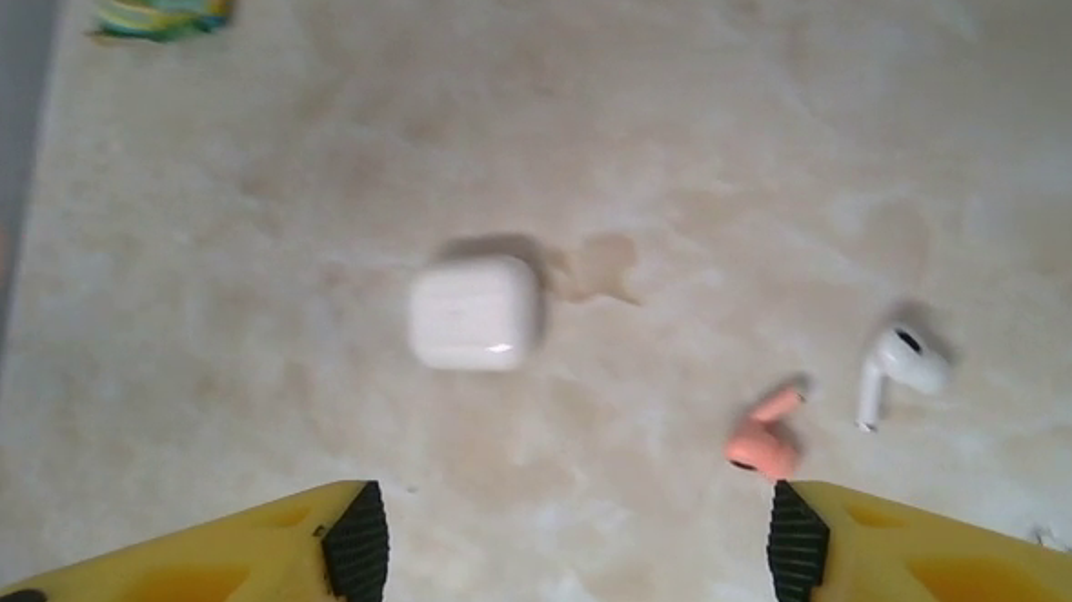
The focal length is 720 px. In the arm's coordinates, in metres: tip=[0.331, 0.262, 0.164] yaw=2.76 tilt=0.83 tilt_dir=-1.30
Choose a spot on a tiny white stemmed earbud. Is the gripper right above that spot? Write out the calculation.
Tiny white stemmed earbud: at (900, 366)
Where the gripper would land: (849, 432)
Offset right in the image: about 0.018 m
Offset up in the image: about 0.020 m
Image right, in the arm's axes = (cos(yaw), sin(yaw)) = (cos(2.76), sin(2.76)) = (-0.928, 0.372)
Image up, in the arm's axes = (-sin(yaw), cos(yaw)) = (-0.372, -0.928)
Move = offset right * image right + offset up * image up = 0.018 * (-0.928, 0.372) + 0.020 * (-0.372, -0.928) = (-0.024, -0.012) m
Target = tip + move = (0.331, 0.262) + (-0.024, -0.012) = (0.307, 0.250) m
Distance to move = sqrt((-0.024)^2 + (-0.012)^2) = 0.027 m
Lined up (within 0.02 m)? 0.027 >= 0.02, so no
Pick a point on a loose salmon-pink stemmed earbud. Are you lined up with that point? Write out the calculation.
Loose salmon-pink stemmed earbud: at (767, 439)
Where the gripper would land: (849, 432)
Offset right in the image: about -0.022 m
Offset up in the image: about -0.001 m
Image right, in the arm's axes = (cos(yaw), sin(yaw)) = (cos(2.76), sin(2.76)) = (-0.928, 0.372)
Image up, in the arm's axes = (-sin(yaw), cos(yaw)) = (-0.372, -0.928)
Move = offset right * image right + offset up * image up = -0.022 * (-0.928, 0.372) + (-0.001) * (-0.372, -0.928) = (0.021, -0.007) m
Target = tip + move = (0.331, 0.262) + (0.021, -0.007) = (0.352, 0.255) m
Distance to move = sqrt(0.021^2 + (-0.007)^2) = 0.022 m
Lined up (within 0.02 m)? 0.022 >= 0.02, so no
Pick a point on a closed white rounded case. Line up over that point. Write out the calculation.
Closed white rounded case: at (475, 313)
Where the gripper would land: (849, 432)
Offset right in the image: about -0.129 m
Offset up in the image: about 0.041 m
Image right, in the arm's axes = (cos(yaw), sin(yaw)) = (cos(2.76), sin(2.76)) = (-0.928, 0.372)
Image up, in the arm's axes = (-sin(yaw), cos(yaw)) = (-0.372, -0.928)
Move = offset right * image right + offset up * image up = -0.129 * (-0.928, 0.372) + 0.041 * (-0.372, -0.928) = (0.104, -0.086) m
Target = tip + move = (0.331, 0.262) + (0.104, -0.086) = (0.435, 0.176) m
Distance to move = sqrt(0.104^2 + (-0.086)^2) = 0.135 m
Lined up to begin with (within 0.02 m)? 0.135 >= 0.02, so no
